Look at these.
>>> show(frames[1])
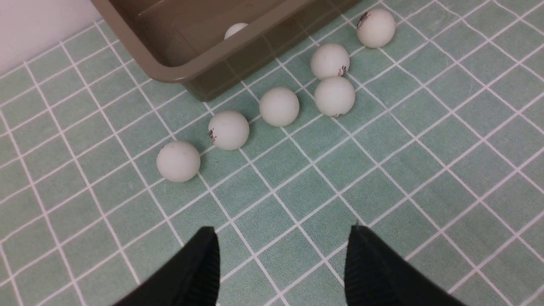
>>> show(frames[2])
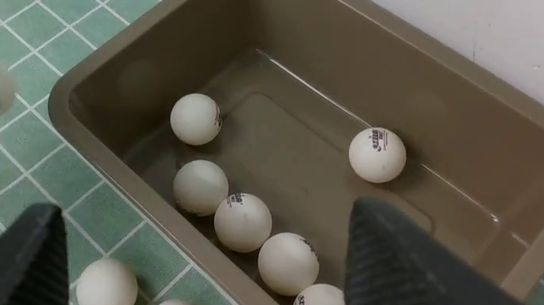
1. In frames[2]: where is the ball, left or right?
Right
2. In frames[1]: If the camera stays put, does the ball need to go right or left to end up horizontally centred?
Right
